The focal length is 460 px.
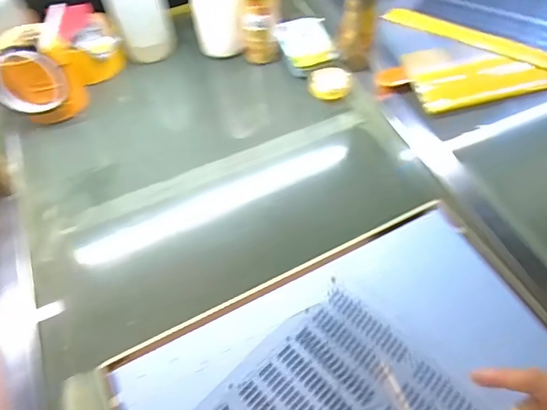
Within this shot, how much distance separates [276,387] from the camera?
41.7cm

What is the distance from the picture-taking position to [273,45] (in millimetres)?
666

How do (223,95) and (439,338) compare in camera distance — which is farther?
(223,95)

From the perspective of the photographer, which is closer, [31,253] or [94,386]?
[94,386]

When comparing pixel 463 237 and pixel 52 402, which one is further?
pixel 463 237

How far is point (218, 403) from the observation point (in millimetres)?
410

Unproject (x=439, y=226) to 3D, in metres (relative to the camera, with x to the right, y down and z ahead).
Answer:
(0.178, 0.023, 0.493)

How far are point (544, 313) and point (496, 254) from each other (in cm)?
7.1

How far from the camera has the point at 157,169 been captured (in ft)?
2.625

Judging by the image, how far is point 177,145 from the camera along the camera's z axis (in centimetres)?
79.5

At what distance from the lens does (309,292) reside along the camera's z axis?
0.498 m

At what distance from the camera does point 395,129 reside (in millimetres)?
592

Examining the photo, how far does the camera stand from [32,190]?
580mm

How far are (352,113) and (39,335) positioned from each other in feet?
1.476

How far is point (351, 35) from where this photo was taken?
2.028 feet

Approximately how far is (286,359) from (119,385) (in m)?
0.156

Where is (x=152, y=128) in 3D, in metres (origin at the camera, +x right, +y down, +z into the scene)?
(-0.203, -0.129, 0.769)

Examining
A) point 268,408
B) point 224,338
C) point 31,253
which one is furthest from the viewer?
point 31,253

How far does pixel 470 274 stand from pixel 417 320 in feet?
0.237

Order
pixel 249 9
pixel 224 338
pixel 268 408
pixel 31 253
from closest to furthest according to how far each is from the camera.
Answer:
1. pixel 268 408
2. pixel 224 338
3. pixel 31 253
4. pixel 249 9

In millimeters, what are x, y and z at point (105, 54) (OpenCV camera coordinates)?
(-238, -213, 650)

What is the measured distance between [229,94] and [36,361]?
18.90 inches

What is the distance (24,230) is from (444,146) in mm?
517
